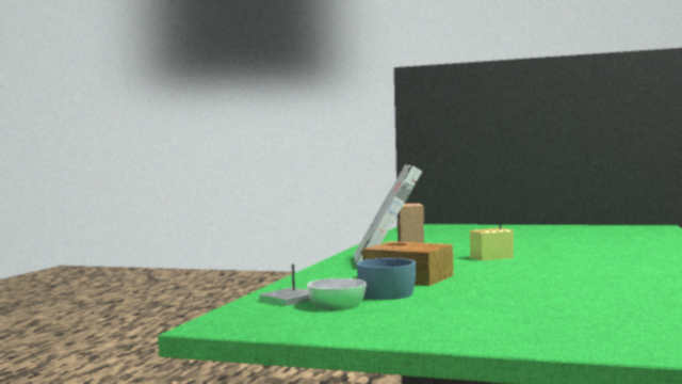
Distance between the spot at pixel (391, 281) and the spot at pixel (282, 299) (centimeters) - 17.0cm
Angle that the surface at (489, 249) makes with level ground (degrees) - 90 deg
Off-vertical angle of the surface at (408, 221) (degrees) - 0 deg
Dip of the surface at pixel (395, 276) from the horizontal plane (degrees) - 86 deg
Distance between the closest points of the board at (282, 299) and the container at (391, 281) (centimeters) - 6.7cm
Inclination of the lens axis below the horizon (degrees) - 3 deg
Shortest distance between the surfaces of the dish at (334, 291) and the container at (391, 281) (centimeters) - 1.4cm
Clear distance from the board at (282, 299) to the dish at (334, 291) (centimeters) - 1.8cm
